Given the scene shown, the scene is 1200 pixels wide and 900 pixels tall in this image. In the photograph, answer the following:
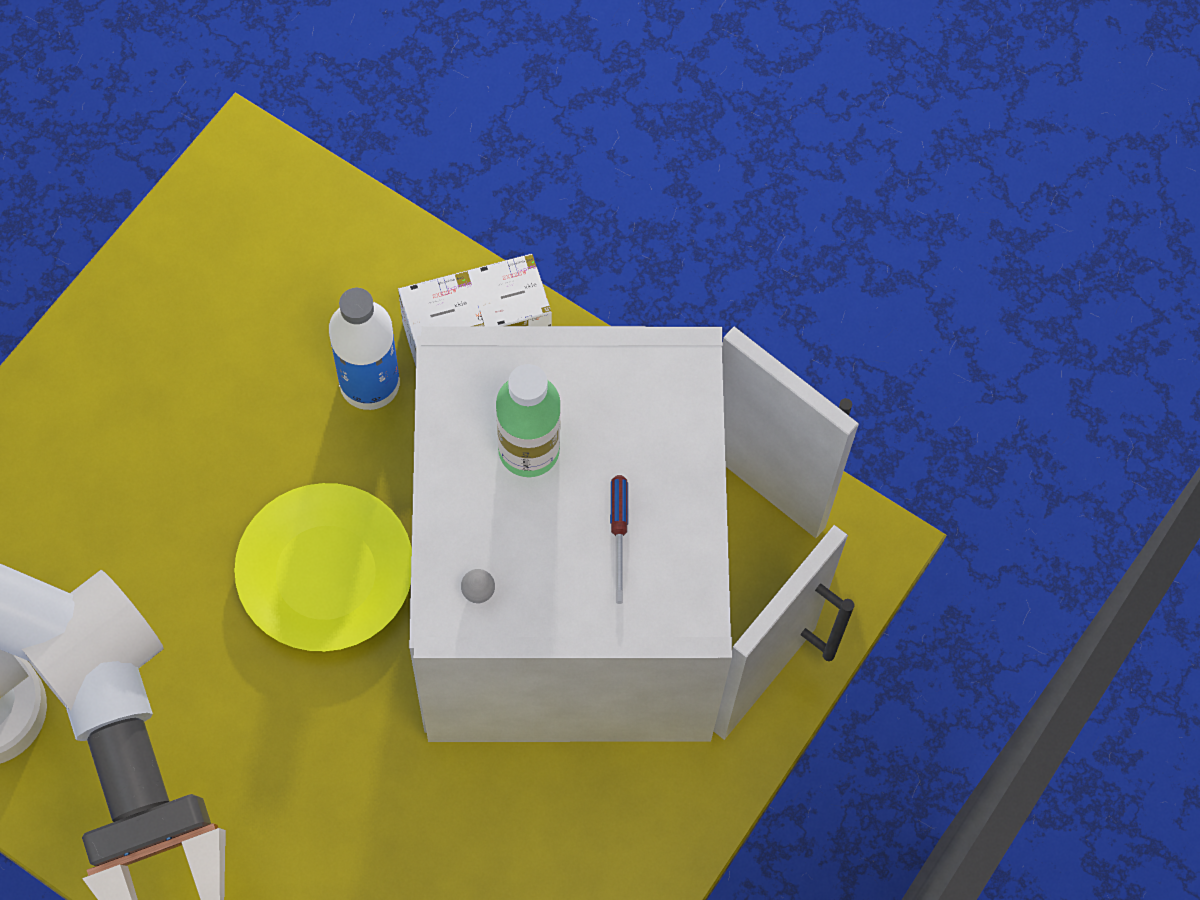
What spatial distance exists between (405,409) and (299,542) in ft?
0.542

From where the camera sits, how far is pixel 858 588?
2.149 metres

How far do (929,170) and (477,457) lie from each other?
5.236 feet

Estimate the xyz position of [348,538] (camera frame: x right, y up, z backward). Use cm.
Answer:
(-23.2, -8.2, -215.2)

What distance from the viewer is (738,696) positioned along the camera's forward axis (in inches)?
77.72

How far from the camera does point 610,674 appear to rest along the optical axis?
1897 millimetres

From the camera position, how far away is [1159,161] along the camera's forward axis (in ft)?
11.036

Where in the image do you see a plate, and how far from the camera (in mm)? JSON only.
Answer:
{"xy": [323, 567], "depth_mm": 2141}

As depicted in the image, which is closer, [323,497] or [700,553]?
[700,553]

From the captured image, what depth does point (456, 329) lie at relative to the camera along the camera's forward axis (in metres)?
1.961

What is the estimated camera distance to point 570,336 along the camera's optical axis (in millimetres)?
1961

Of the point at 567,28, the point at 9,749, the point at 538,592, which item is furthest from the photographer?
the point at 567,28

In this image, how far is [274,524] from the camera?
7.039 feet

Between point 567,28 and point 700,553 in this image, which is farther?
point 567,28

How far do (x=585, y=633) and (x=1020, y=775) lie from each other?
1.537ft

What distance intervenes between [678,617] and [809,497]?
0.277 meters

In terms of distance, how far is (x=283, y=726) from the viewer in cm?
208.7

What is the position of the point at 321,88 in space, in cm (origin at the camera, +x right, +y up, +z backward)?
(-40.4, 52.4, -337.9)

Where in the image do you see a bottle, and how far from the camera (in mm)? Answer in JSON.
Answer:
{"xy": [528, 422], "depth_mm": 1817}
